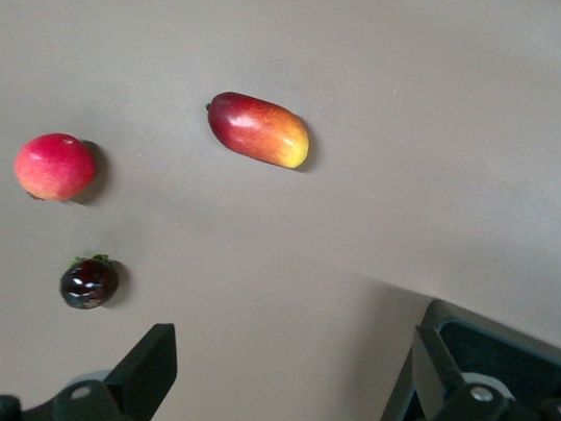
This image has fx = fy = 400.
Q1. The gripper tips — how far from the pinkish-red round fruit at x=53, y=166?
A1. 41.4 cm

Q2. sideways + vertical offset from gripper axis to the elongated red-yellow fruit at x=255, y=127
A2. left: 5.8 cm, then up: 10.9 cm

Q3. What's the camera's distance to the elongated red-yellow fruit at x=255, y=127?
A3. 42.5 cm

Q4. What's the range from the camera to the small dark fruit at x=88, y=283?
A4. 46.3 cm

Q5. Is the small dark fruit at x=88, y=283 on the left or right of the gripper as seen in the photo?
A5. left

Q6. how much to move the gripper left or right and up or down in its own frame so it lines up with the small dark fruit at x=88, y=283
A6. left: 25.7 cm, then down: 6.8 cm

